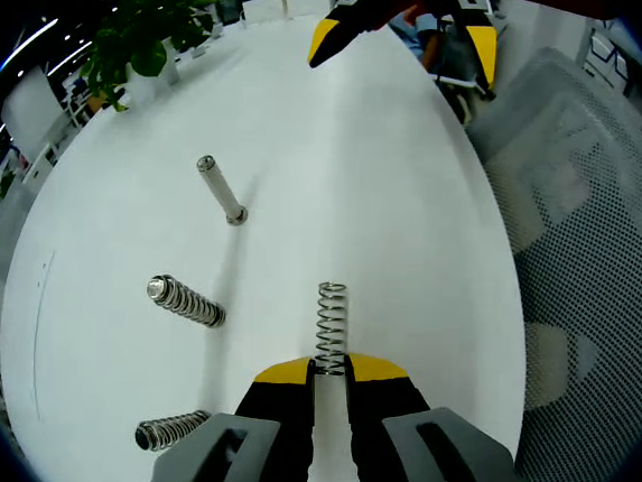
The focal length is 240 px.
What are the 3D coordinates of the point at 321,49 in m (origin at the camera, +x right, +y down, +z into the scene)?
(-0.001, -0.155, 0.146)

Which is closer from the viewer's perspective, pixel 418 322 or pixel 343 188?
pixel 418 322

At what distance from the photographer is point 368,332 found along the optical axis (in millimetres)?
128

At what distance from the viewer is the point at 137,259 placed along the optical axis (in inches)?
6.49

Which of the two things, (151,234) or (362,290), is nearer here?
(362,290)

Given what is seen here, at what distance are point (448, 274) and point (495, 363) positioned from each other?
7.2 centimetres

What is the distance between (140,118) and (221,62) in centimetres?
23.9

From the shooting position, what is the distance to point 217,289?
0.147m

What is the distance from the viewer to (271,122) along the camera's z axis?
234 millimetres

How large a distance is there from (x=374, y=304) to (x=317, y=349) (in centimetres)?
4.3

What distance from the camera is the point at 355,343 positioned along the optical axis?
12.5 centimetres

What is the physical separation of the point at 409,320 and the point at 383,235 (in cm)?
5.9

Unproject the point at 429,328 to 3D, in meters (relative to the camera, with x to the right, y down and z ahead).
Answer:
(0.065, 0.053, 0.125)

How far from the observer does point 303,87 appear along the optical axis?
0.274 meters

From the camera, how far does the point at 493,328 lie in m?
0.118

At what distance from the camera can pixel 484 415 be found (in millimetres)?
91

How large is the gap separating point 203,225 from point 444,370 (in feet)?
0.655

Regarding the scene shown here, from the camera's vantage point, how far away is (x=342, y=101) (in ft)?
0.810

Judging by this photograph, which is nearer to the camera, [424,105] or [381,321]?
[381,321]

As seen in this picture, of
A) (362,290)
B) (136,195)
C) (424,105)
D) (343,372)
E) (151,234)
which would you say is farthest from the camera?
(424,105)

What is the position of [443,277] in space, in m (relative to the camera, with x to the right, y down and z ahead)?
(0.080, 0.023, 0.139)

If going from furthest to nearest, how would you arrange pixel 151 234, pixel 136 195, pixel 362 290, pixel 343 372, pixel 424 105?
1. pixel 424 105
2. pixel 136 195
3. pixel 151 234
4. pixel 362 290
5. pixel 343 372

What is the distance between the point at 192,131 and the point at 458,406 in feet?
1.241
